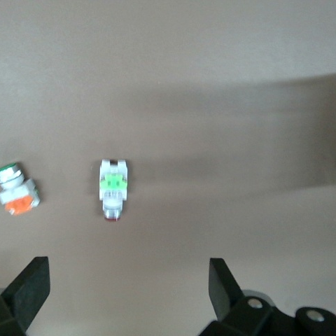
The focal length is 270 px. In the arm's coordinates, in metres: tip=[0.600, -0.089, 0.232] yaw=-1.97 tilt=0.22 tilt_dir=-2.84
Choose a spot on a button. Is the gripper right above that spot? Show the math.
Button: at (113, 185)
Going straight down, the gripper lands at: (116, 179)
Gap right in the picture ≈ -0.004 m
Gap up in the picture ≈ -0.008 m
Picture right, in the arm's axes = (cos(yaw), sin(yaw)) = (cos(-1.97), sin(-1.97)) = (-0.389, -0.921)
Picture up, in the arm's axes = (-sin(yaw), cos(yaw)) = (0.921, -0.389)
Move = gap right · picture right + gap up · picture up = -0.004 · (-0.389, -0.921) + (-0.008) · (0.921, -0.389) = (-0.006, 0.007) m
New position = tip + move = (0.600, -0.089) + (-0.006, 0.007) = (0.594, -0.082) m
Length of the move = √((-0.006)² + 0.007²) = 0.009 m
Lined up (within 0.02 m)? 0.009 < 0.02, so yes
